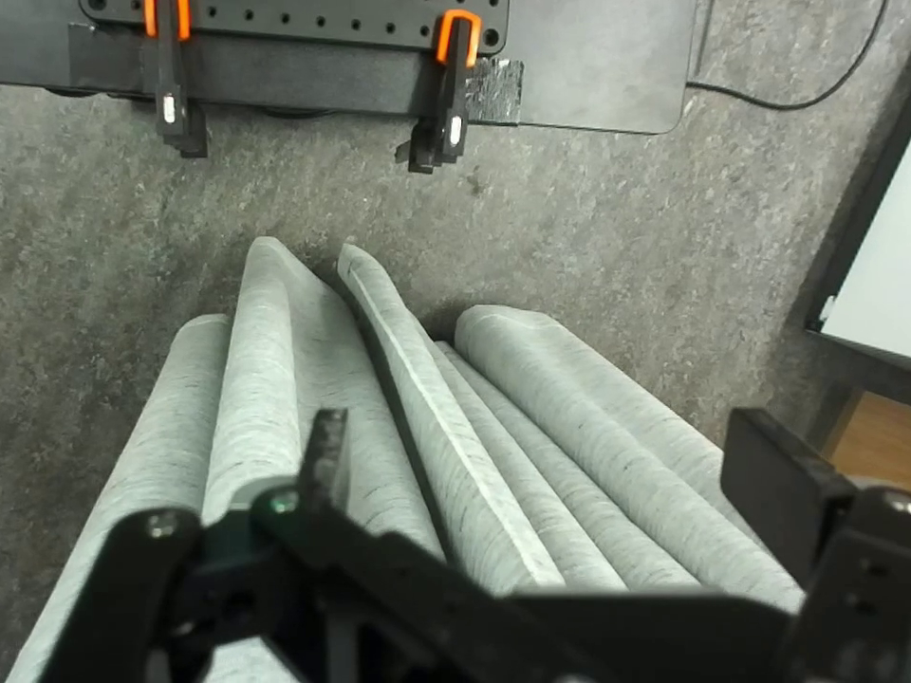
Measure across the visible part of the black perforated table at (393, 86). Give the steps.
Real size ≈ 50.2 cm
Edges: (17, 86), (686, 86)
Apparent size = 686 - 17 = 669 px
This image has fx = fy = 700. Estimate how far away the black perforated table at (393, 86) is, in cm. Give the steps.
Depth = focal length × real size / apparent size = 700 × 50.2 / 669 = 52.5 cm
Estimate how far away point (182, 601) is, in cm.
10.1
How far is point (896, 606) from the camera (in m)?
0.085
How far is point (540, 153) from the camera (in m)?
1.348
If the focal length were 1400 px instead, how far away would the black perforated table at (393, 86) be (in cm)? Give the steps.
Depth = focal length × real size / apparent size = 1400 × 50.2 / 669 = 105.1 cm
